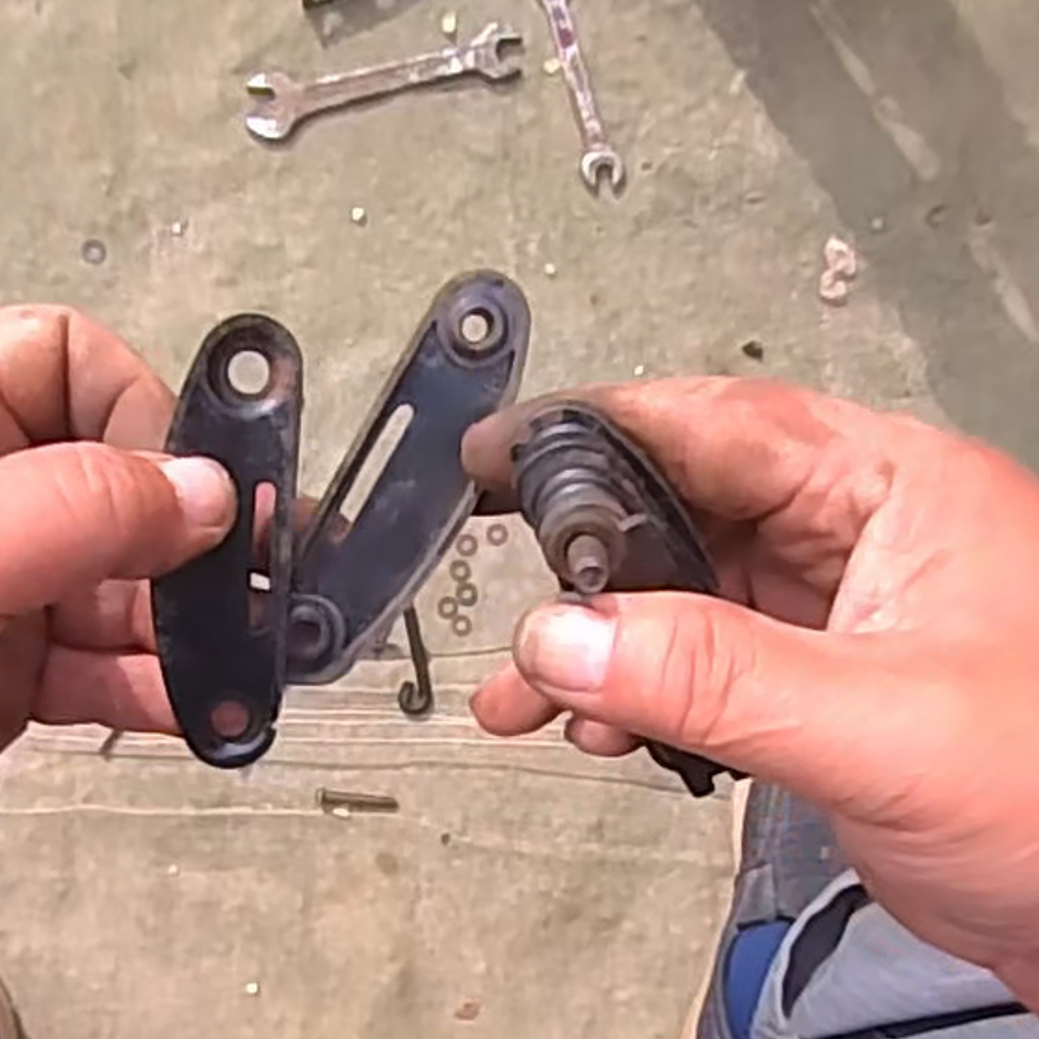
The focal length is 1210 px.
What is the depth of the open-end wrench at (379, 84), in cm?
65.9
